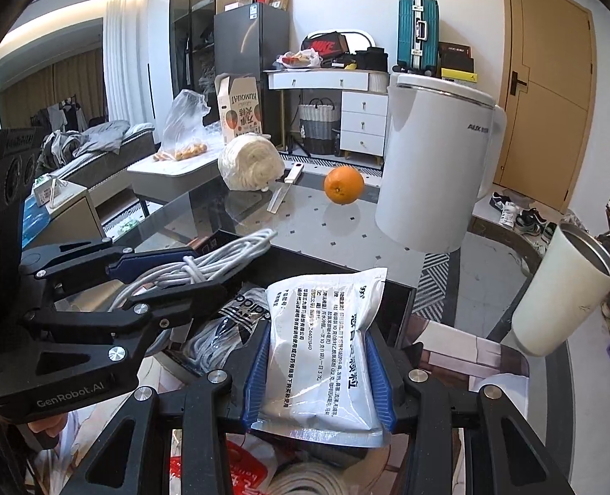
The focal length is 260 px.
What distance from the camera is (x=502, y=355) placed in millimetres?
183

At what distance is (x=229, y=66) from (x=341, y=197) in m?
2.22

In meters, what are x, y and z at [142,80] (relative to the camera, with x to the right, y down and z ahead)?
(-2.147, -2.221, 2.330)

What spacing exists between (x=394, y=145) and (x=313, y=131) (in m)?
1.87

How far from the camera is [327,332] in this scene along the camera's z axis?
11.1 centimetres

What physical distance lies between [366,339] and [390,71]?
6.563ft

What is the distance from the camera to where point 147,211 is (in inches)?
46.57

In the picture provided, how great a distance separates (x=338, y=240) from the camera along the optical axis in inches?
13.51

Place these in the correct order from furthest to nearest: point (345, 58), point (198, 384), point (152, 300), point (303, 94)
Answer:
point (303, 94), point (345, 58), point (152, 300), point (198, 384)

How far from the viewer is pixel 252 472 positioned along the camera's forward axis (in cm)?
9.9

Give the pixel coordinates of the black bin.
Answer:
(401,305)

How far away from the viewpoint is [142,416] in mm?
52

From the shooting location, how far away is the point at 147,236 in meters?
0.37

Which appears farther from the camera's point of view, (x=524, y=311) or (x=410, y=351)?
(x=524, y=311)

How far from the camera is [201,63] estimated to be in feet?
6.62

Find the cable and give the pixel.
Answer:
(204,263)

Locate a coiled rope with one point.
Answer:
(317, 493)

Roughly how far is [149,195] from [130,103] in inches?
104.34

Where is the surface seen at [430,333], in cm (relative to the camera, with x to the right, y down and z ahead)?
(12.0, 8.1, 21.5)

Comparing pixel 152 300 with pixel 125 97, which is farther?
pixel 125 97

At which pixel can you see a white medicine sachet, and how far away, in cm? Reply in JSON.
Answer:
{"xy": [325, 339], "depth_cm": 10.9}
